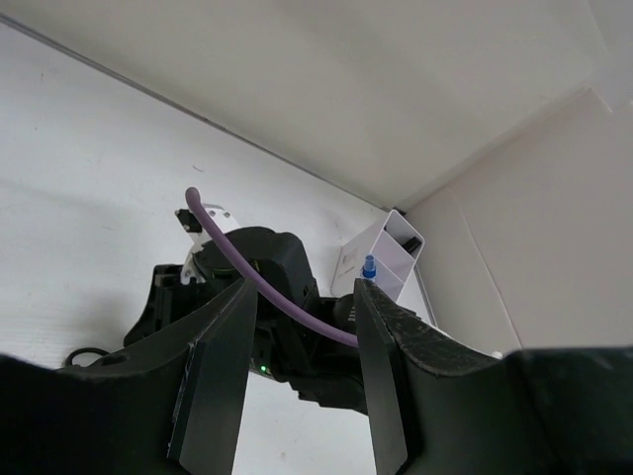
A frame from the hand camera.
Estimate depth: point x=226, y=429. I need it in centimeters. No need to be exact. Somewhere near 10 cm.
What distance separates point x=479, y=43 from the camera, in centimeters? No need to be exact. Roughly 67 cm from the viewpoint.
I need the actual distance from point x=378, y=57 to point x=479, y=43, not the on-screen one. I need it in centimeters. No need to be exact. roughly 18 cm
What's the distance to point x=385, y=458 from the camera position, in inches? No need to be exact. Its depth is about 3 in.
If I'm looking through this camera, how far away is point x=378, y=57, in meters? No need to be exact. It's about 0.67 m away.
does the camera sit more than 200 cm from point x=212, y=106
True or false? false
